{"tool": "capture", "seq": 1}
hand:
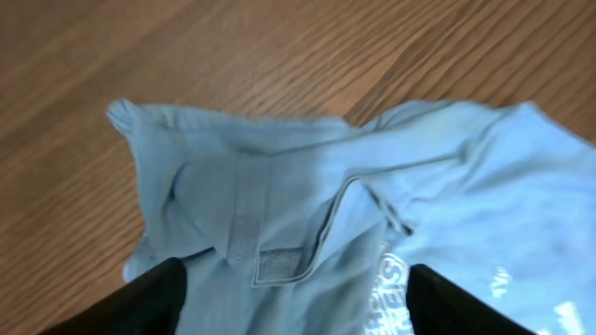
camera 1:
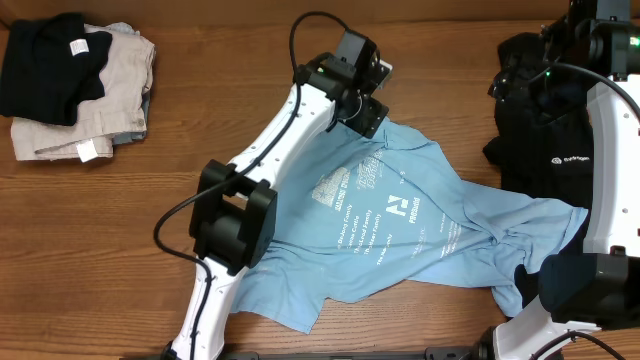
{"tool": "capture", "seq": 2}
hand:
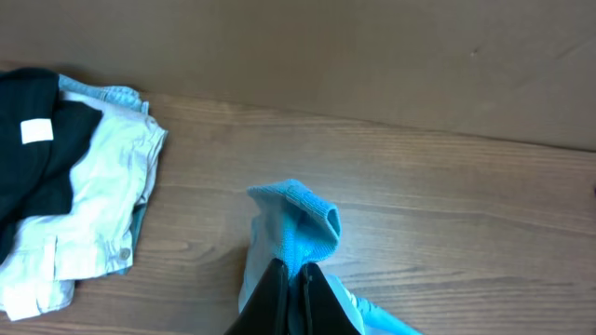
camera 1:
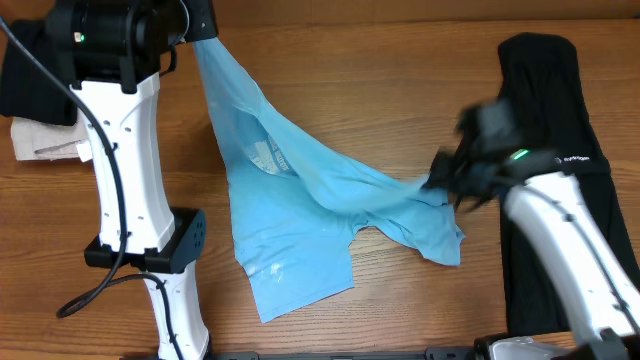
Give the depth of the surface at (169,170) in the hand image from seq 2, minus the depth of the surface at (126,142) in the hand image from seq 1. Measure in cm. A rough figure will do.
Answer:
33 cm
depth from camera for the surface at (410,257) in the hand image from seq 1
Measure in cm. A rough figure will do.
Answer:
18 cm
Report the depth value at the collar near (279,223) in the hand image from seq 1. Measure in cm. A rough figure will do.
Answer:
16 cm
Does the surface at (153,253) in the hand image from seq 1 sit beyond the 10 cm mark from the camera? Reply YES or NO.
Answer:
YES
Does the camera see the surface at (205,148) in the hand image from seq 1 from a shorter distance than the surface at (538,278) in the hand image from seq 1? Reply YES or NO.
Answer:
YES
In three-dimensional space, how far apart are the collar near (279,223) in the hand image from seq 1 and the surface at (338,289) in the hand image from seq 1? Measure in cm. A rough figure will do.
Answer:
5 cm
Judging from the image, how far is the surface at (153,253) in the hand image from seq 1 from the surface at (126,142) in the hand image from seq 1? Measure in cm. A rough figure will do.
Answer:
6 cm
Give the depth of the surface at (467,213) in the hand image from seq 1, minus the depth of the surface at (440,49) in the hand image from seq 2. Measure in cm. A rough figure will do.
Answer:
-18 cm
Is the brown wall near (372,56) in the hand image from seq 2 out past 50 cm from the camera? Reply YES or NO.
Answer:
NO
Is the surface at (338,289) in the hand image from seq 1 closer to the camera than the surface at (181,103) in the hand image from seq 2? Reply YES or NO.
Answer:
YES
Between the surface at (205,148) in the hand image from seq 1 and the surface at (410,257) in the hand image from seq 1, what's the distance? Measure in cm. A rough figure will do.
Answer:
13 cm
